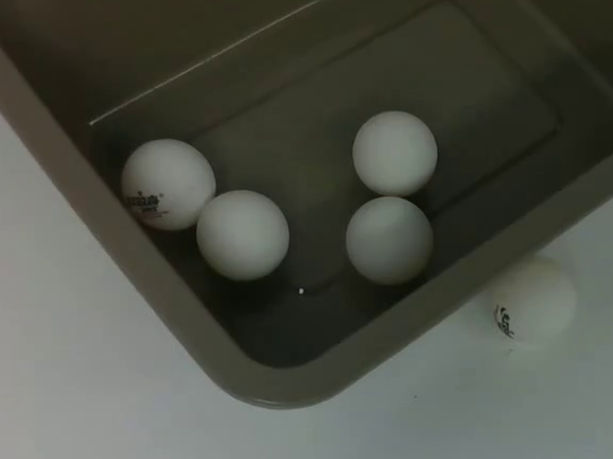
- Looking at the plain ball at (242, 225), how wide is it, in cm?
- 4.0 centimeters.
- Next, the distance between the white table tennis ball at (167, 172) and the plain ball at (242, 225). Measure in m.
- 0.038 meters.
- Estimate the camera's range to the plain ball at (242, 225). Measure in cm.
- 41.4 centimeters.
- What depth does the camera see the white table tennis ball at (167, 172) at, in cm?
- 40.9 centimeters.
